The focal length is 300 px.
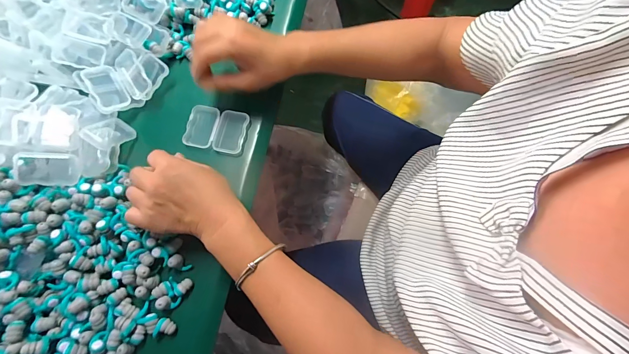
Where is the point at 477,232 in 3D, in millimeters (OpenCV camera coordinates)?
(140, 47, 255)

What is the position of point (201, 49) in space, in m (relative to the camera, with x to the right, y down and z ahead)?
(-0.121, -0.135, 0.318)

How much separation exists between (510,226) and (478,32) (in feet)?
0.663

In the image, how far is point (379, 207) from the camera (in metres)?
0.481

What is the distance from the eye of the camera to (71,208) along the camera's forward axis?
33.1 centimetres

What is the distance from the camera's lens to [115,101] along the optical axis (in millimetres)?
405

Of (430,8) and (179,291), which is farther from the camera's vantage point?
(430,8)

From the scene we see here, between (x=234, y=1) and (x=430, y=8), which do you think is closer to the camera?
(x=234, y=1)

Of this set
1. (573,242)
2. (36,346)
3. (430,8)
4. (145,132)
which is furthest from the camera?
(430,8)

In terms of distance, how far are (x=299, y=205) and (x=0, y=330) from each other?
0.522 meters

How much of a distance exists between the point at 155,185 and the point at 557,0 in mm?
395

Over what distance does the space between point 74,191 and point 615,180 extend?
0.480 meters

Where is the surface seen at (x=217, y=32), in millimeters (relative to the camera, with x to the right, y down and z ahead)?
(-103, -154, 318)

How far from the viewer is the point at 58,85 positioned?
365 millimetres

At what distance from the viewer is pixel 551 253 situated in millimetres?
192

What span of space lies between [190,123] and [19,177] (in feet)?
0.595

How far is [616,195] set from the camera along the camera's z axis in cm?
17.3

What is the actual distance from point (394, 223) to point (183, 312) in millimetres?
280

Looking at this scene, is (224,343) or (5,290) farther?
(224,343)

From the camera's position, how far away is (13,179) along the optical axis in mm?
316

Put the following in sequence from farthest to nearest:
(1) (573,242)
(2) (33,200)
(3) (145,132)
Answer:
(3) (145,132) → (2) (33,200) → (1) (573,242)

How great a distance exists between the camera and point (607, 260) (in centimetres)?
16.6

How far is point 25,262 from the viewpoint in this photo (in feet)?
1.030
